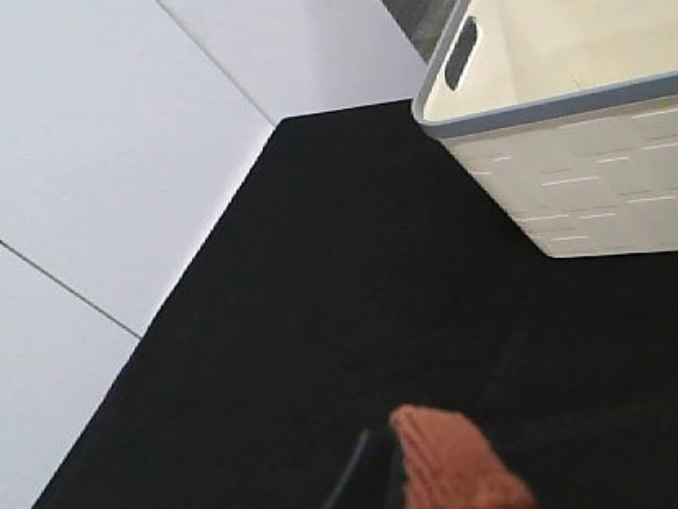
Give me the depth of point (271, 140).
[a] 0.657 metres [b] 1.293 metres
b
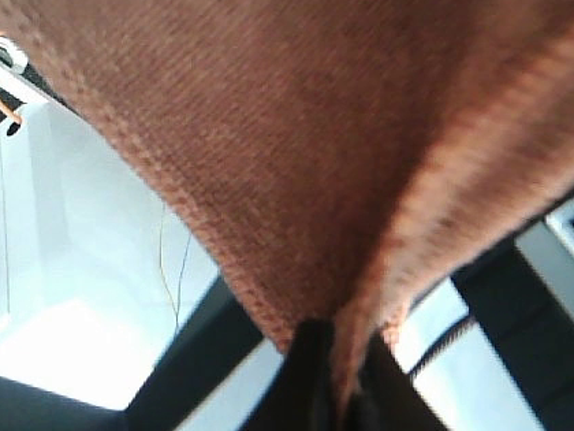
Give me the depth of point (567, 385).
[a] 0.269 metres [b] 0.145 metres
a
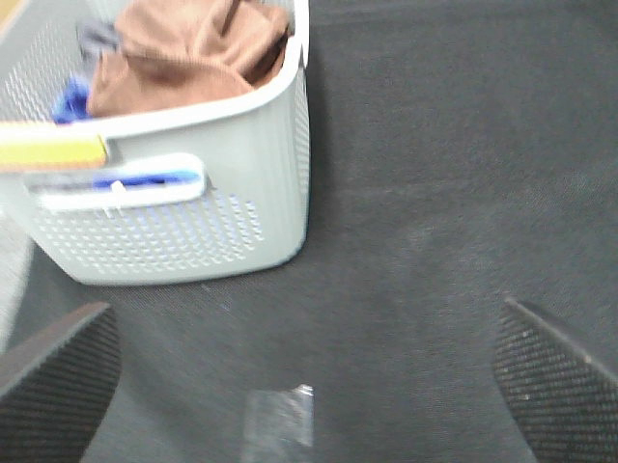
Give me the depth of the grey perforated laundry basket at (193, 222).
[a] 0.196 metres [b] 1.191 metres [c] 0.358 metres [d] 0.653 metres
c
